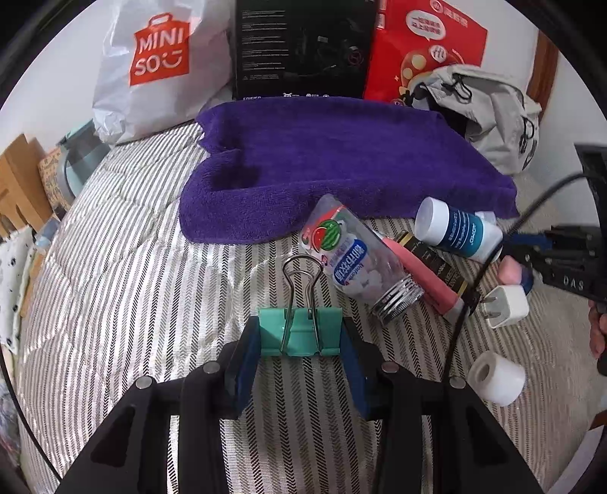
Pixel (396, 392) closer than pixel (113, 368)?

yes

The green binder clip seen at (299, 331) closer than pixel (493, 247)?

yes

Pixel (352, 407) closer than pixel (427, 182)?

yes

Pixel (286, 388) closer than pixel (272, 260)?

yes

What distance is there between pixel (493, 247) and the green binder clip seen at (299, 331)?

0.162 meters

I'd like to know the distance between pixel (286, 388) and pixel (427, 182).

0.171 meters

